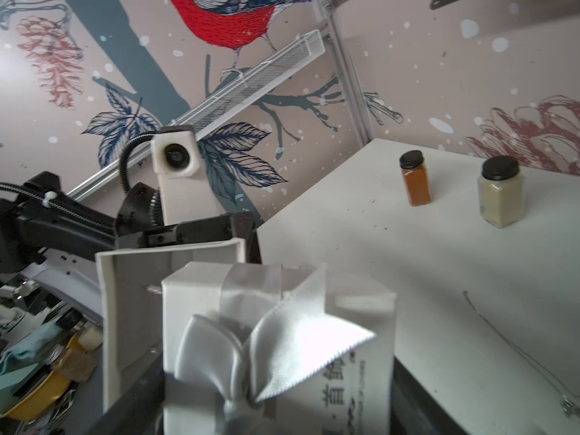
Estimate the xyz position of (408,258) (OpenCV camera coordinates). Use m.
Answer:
(0.219, 0.071, 0.472)

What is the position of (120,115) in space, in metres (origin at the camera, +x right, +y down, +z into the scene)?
(-0.432, -0.242, 0.591)

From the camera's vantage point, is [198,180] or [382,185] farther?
[382,185]

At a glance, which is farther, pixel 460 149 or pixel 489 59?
pixel 460 149

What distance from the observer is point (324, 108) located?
0.81 meters

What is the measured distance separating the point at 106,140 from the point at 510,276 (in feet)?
2.84

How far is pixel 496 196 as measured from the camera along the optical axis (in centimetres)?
40.0

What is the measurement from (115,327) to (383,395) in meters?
0.12

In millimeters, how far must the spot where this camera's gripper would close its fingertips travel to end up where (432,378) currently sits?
337

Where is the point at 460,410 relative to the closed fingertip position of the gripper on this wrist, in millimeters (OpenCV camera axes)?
(203, 161, 205)

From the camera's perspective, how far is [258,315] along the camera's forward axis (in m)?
0.08

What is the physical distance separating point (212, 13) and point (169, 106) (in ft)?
0.79

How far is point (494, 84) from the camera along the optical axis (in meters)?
0.49

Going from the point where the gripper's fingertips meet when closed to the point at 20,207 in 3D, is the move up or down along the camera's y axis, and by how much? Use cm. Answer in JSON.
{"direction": "up", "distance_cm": 6.0}

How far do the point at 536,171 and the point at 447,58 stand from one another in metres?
0.27

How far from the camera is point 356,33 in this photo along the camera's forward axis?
2.230 ft

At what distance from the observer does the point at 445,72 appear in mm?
555

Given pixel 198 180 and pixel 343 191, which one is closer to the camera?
pixel 198 180

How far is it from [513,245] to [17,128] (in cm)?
100.9

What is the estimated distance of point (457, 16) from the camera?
478 millimetres

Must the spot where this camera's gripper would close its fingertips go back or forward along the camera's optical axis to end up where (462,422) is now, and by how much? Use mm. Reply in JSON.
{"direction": "forward", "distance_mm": 198}

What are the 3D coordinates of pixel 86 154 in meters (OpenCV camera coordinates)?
(-0.521, -0.149, 0.588)

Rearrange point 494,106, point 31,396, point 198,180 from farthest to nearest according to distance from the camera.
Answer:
point 31,396 > point 494,106 > point 198,180

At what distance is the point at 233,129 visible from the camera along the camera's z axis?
0.72 metres

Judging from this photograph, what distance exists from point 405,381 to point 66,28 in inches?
31.52

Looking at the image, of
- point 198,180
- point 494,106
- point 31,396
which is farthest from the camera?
point 31,396

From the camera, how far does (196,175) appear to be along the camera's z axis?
209 mm
